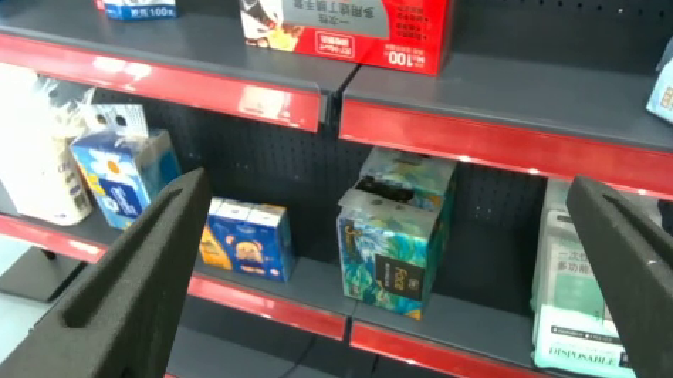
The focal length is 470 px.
Of the surface at (22, 292) and the surface at (388, 297), the one with the larger depth is the surface at (22, 292).
The estimated depth of the surface at (592, 124) from the camera is 41.8 cm.
The camera depth at the surface at (63, 118) is 76.7 cm.
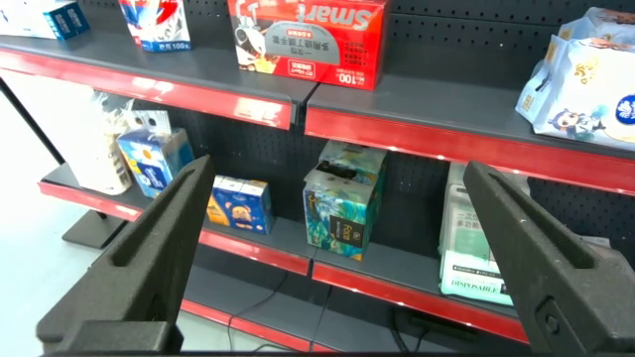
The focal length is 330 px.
Of the surface at (294, 237) and the surface at (628, 166), the one with the larger depth is the surface at (294, 237).
The estimated depth of the surface at (375, 311) from the camera is 98.1 cm.
The camera depth at the surface at (252, 288) is 101.4 cm.
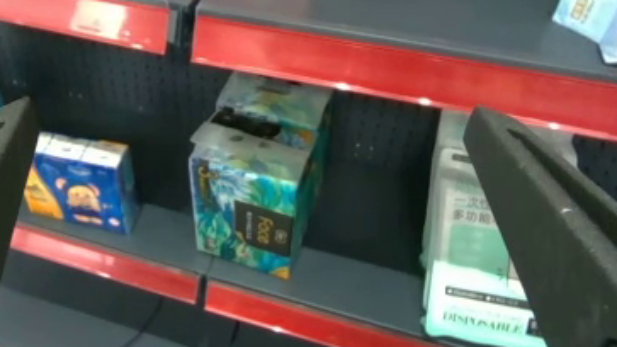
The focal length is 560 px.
Of the surface at (362, 300) and the surface at (580, 38), the one with the larger depth is the surface at (362, 300).
The estimated depth of the surface at (430, 85) from the camera is 45.0 cm.
The camera depth at the surface at (344, 307) is 72.0 cm.
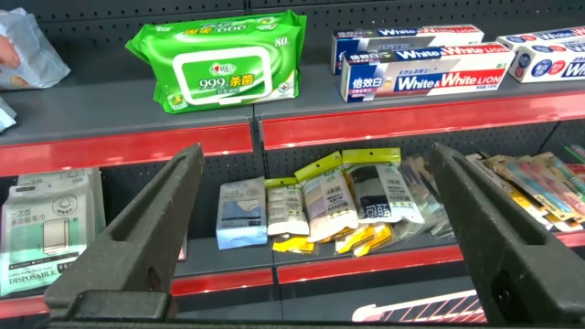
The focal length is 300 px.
Of the surface at (140, 79) and the surface at (290, 301), the one with the larger depth is the surface at (290, 301).
The estimated depth of the surface at (122, 175) from the camera is 82.3 cm.
The camera depth at the surface at (142, 79) is 50.1 cm.
